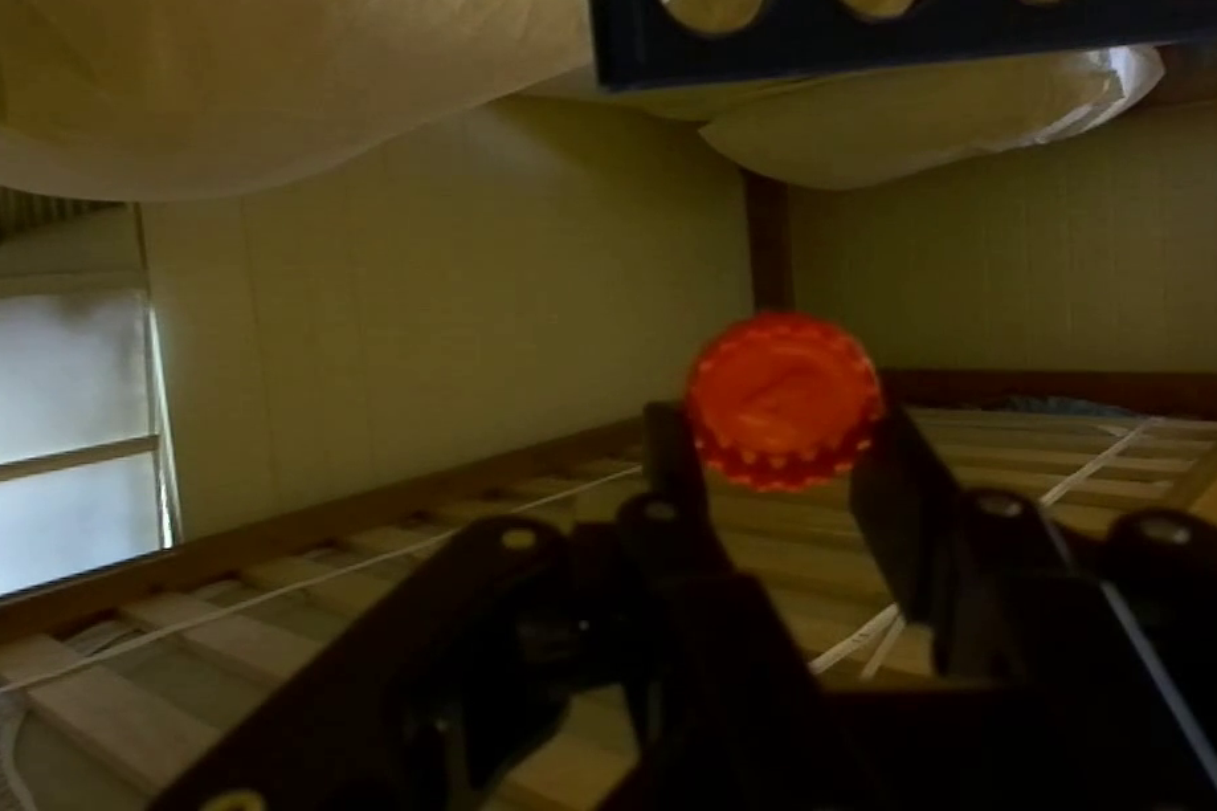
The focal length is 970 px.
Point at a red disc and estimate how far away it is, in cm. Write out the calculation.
Position in the image: (785, 391)
Edge pixels: (755, 317), (811, 484)
Size in the image = √((811 − 755)² + (484 − 317)²) = 176 px
True size ≈ 2.9 cm
Depth = focal length × true size ÷ size in the image = 970 × 2.9 ÷ 176 = 16.0 cm
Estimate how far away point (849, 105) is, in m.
1.58
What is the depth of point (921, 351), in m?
1.97
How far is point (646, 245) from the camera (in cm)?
200.0
